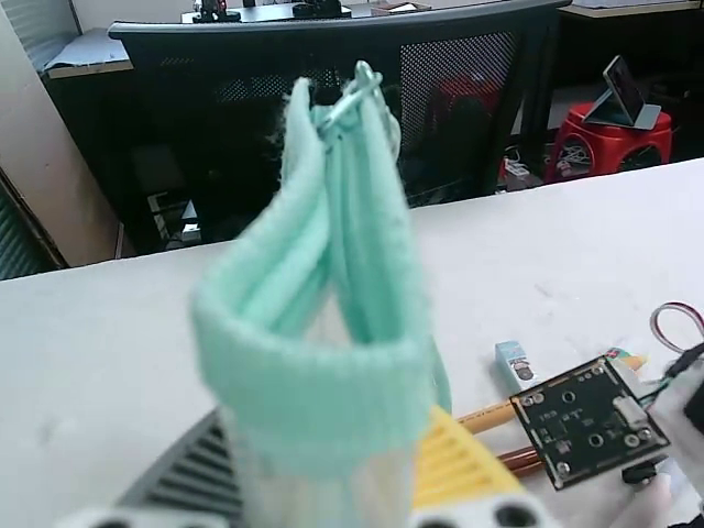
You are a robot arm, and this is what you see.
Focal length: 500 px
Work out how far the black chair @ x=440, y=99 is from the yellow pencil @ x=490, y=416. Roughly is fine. My estimate is 44 centimeters.
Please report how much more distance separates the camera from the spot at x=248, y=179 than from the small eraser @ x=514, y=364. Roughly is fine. My estimate is 35 centimeters.
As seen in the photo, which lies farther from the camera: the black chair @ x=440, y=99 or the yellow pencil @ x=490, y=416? The black chair, it's more distant.
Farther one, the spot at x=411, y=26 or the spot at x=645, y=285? The farther one is the spot at x=411, y=26.
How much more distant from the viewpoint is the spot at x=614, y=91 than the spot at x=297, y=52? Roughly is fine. Approximately 91 centimeters.
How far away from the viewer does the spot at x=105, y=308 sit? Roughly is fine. It's 45 centimeters away.
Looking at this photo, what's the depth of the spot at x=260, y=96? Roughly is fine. Depth: 58 centimeters.
